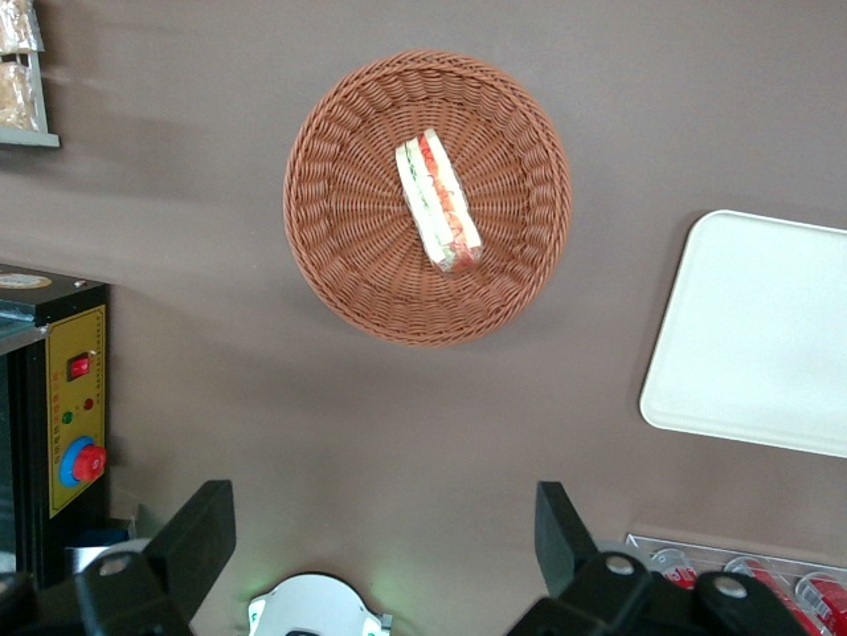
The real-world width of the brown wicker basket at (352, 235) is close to 11.3 in.
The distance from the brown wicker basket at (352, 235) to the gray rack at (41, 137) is 13.5 in.
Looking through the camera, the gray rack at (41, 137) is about 21.3 in away.
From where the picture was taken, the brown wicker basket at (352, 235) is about 22.6 in away.
